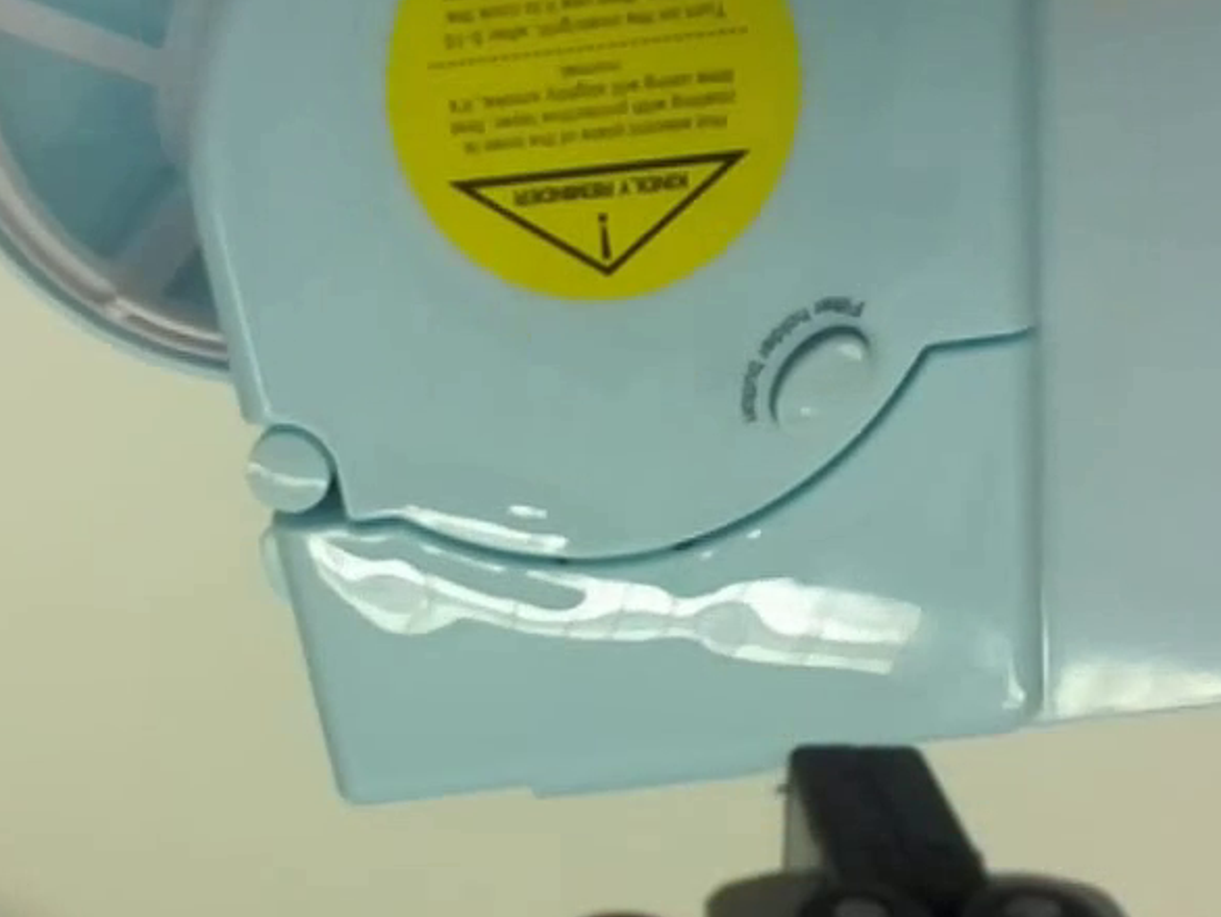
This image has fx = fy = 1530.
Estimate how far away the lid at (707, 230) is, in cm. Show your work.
Actual size ≈ 13.5 cm
Edges: (203, 230), (1030, 230)
Size in pixels = 1030 - 203 = 827 px
Distance = focal length * actual size / size in pixels = 1530 * 13.5 / 827 = 25.0 cm
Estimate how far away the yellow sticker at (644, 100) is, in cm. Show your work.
Actual size ≈ 6.4 cm
Edges: (388, 100), (799, 100)
Size in pixels = 799 - 388 = 411 px
Distance = focal length * actual size / size in pixels = 1530 * 6.4 / 411 = 23.8 cm
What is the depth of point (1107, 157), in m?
0.246
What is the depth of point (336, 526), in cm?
27.3
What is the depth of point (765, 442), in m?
0.263
